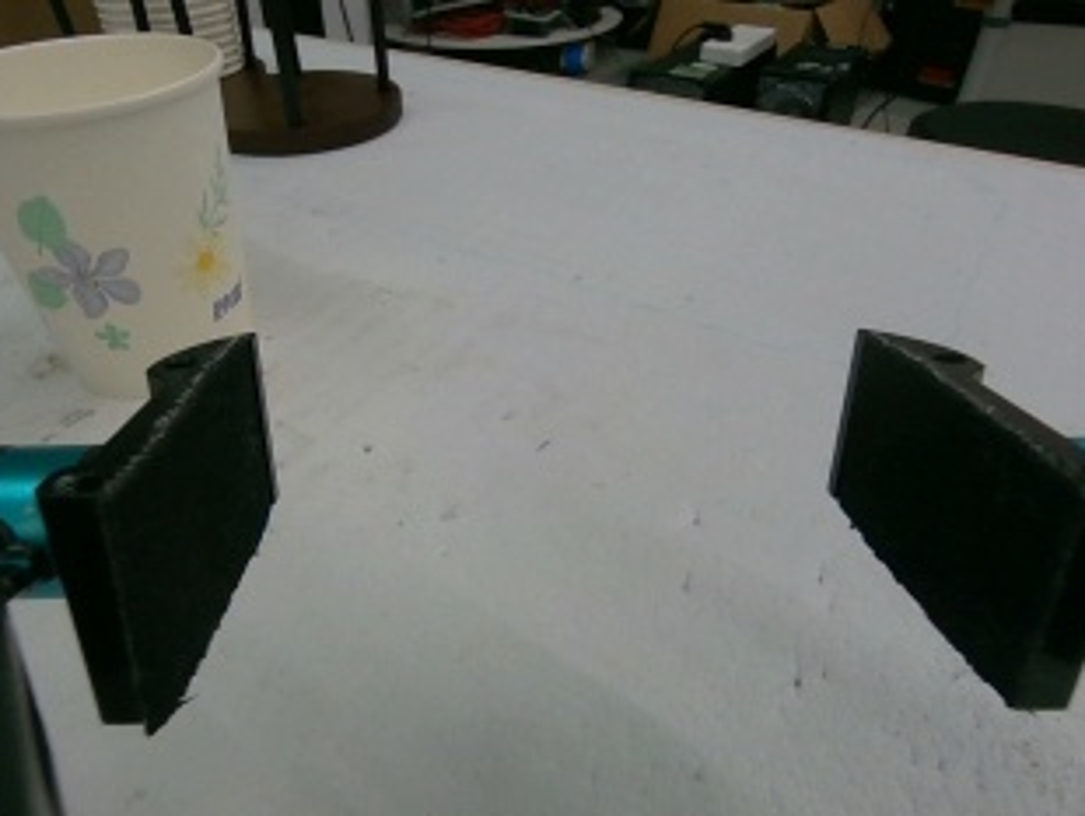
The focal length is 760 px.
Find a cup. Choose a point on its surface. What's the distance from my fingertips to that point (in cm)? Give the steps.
Where the fingertips would meet: at (552, 464), depth ≈ 11.2 cm
Cup: at (99, 197), depth ≈ 17.2 cm
Ahead = object depth - fingertip depth = 17.2 - 11.2 = 6.0 cm
Right of the fingertips ≈ -9.8 cm
Down from the fingertips ≈ -5.7 cm
Total distance = √(ahead² + right² + down²) = √(6.0² + (-9.8)² + (-5.7)²) = 12.8 cm
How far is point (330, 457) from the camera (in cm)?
19.1
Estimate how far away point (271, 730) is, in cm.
13.5
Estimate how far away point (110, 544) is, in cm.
6.7
